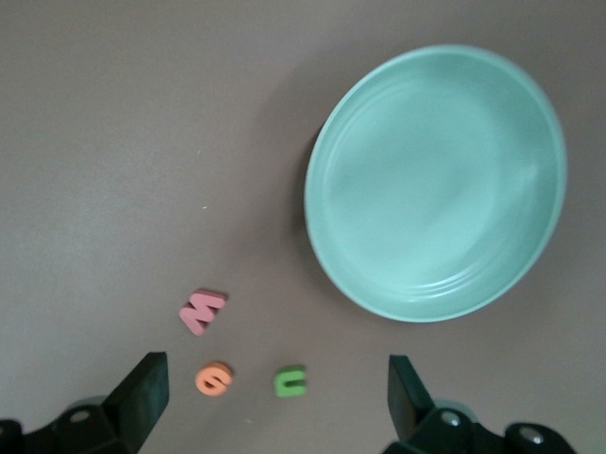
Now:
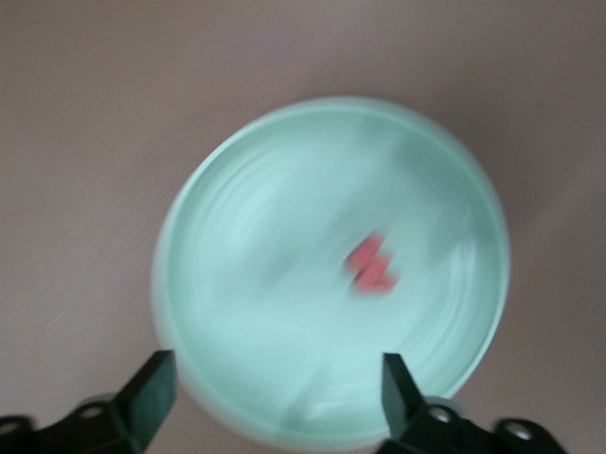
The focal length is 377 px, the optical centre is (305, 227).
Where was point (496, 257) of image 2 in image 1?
[551, 187]
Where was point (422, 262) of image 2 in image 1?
[491, 189]
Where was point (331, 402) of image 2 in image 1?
[409, 294]
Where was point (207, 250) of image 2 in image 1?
[334, 161]
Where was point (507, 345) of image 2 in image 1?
[542, 263]
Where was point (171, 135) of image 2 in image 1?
[312, 63]
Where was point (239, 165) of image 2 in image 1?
[371, 93]
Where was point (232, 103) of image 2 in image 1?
[364, 42]
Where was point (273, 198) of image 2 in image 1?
[388, 125]
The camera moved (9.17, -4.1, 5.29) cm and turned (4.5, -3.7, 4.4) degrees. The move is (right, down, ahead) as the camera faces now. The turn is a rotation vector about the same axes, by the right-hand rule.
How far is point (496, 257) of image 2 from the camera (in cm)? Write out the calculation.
Same point in image 1: (551, 187)
Lens distortion: small
With the camera's turn undone = (551, 187) rotated by (-4.5, 3.7, -4.4) degrees = (582, 195)
Parallax in x = 582 - 496 = 86 px
Pixels from centre = 582 - 305 = 277 px
Depth = (focal length · move right - pixels from centre · move ahead) / parallax = (377 · 9.17 - 277 · 5.29) / 86 = (3457.09 - 1465.33) / 86 = 1991.76 / 86 = 23.2 cm
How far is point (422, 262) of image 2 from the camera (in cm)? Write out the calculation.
Same point in image 1: (491, 189)
Lens distortion: small
With the camera's turn undone = (491, 189) rotated by (-4.5, 3.7, -4.4) degrees = (518, 202)
Parallax in x = 518 - 422 = 96 px
Pixels from centre = 518 - 305 = 213 px
Depth = (focal length · move right - pixels from centre · move ahead) / parallax = (377 · 9.17 - 213 · 5.29) / 96 = (3457.09 - 1126.77) / 96 = 2330.32 / 96 = 24.3 cm
